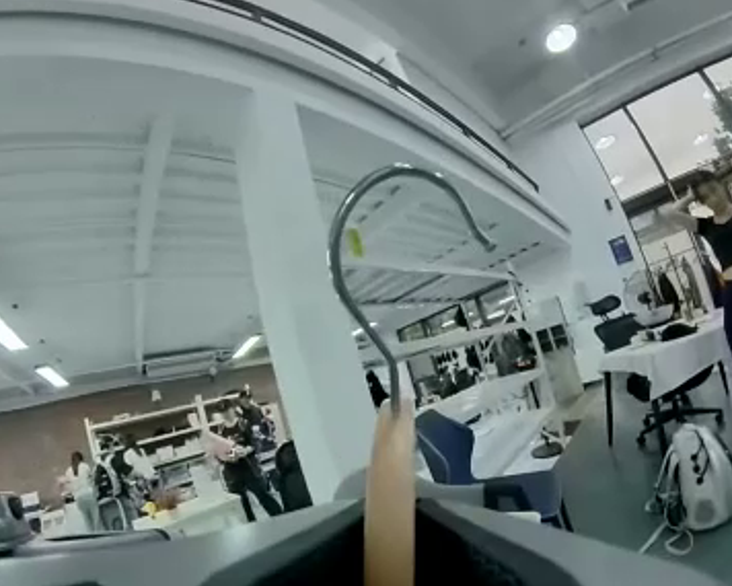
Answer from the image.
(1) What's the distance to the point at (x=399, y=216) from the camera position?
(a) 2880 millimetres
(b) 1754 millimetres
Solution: (a) 2880 millimetres
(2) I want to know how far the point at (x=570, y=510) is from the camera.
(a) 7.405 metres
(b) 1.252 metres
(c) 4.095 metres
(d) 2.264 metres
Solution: (b) 1.252 metres
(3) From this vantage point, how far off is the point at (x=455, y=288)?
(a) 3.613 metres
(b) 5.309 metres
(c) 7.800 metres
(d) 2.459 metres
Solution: (d) 2.459 metres
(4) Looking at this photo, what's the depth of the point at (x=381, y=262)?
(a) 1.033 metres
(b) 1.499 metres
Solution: (b) 1.499 metres
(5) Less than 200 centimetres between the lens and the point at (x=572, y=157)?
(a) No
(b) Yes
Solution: (a) No
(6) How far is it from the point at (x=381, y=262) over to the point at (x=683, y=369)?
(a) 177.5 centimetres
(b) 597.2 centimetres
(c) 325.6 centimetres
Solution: (a) 177.5 centimetres
